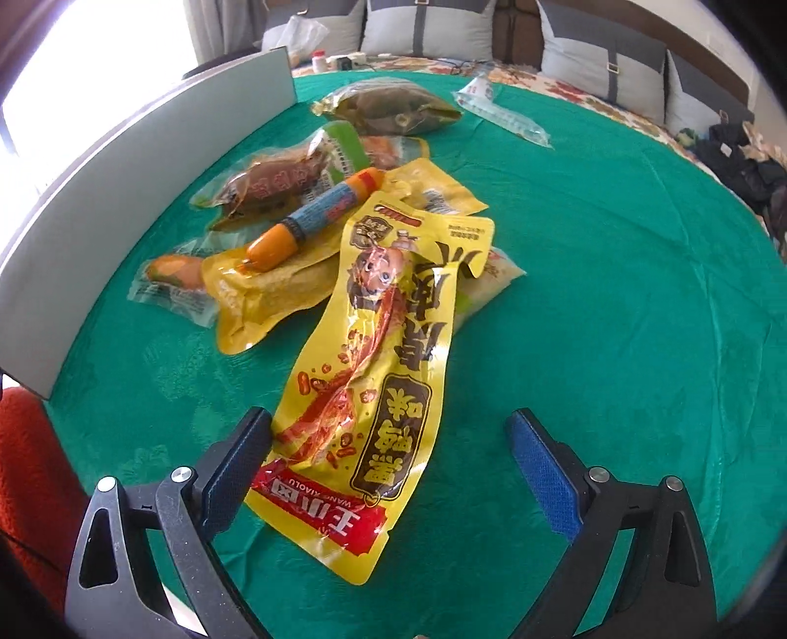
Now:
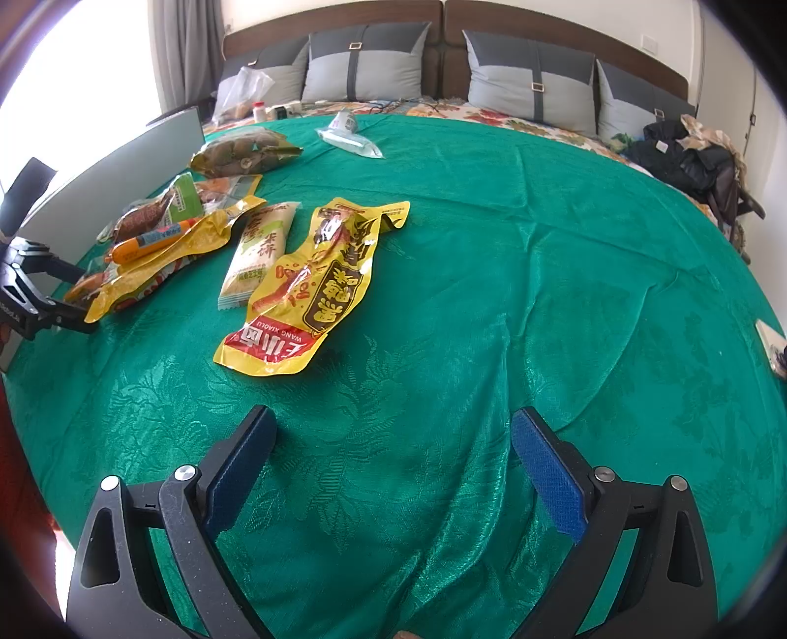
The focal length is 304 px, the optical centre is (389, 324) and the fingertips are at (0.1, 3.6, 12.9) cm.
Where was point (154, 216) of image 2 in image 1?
[304, 180]
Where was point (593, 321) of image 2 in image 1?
[741, 370]
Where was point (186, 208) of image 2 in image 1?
[354, 173]
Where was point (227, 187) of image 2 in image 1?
[394, 149]
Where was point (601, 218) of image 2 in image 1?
[728, 258]
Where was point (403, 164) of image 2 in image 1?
[575, 162]
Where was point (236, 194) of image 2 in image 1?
[412, 162]
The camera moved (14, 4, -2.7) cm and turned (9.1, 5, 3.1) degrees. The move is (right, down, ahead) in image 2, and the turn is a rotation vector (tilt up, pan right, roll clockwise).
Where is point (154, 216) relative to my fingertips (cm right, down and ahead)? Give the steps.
Match in image 1: (304, 180)
Lens distortion: too large to triangulate
Depth ≈ 20.1 cm
Right of the camera ≈ -21.4 cm
Down from the camera ≈ -9.9 cm
From the fingertips = (right, down, depth) − fingertips = (-21.4, -9.9, 20.1) − (0.1, 3.6, 12.9) = (-21.5, -13.5, 7.2) cm
If I closed now, would that point be between the fingertips? no
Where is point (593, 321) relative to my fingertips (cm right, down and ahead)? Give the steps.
Match in image 1: (741, 370)
Lens distortion: too large to triangulate
Depth ≈ 14.4 cm
Right of the camera ≈ 11.6 cm
Down from the camera ≈ -0.2 cm
From the fingertips = (right, down, depth) − fingertips = (11.6, -0.2, 14.4) − (0.1, 3.6, 12.9) = (11.5, -3.8, 1.5) cm
If I closed now, would that point be between the fingertips? no
